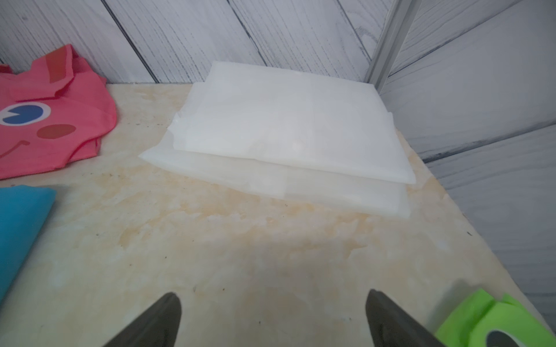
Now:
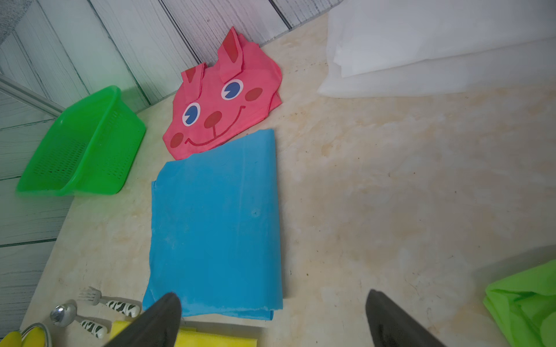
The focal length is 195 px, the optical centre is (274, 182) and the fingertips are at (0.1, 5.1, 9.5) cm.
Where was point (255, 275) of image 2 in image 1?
out of view
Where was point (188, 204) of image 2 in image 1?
out of view
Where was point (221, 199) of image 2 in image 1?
out of view
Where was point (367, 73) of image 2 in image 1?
[201, 153]
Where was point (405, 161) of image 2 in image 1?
[217, 270]
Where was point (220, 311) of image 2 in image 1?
out of view
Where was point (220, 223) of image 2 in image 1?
out of view
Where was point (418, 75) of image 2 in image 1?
[247, 172]
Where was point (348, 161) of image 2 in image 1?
[151, 260]
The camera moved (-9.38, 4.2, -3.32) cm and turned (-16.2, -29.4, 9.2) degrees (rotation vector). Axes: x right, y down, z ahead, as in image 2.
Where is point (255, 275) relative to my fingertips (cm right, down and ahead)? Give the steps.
Same point in image 1: out of view, so can't triangulate
Depth by eye ≈ 21.7 cm
Right of the camera ≈ -2.1 cm
Down from the camera ≈ 9.6 cm
From the fingertips = (right, down, depth) - fingertips = (-2.1, 9.6, 21.7) - (0.1, 5.1, 9.5) = (-2.2, 4.5, 12.2) cm
Between the fingers? no
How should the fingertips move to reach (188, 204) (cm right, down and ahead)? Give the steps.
Same point in image 1: out of view, so can't triangulate
Depth by eye ≈ 31.0 cm
Right of the camera ≈ -13.7 cm
Down from the camera ≈ 3.2 cm
From the fingertips = (right, down, depth) - fingertips = (-13.7, 3.2, 31.0) - (0.1, 5.1, 9.5) = (-13.8, -1.9, 21.5) cm
Between the fingers? no
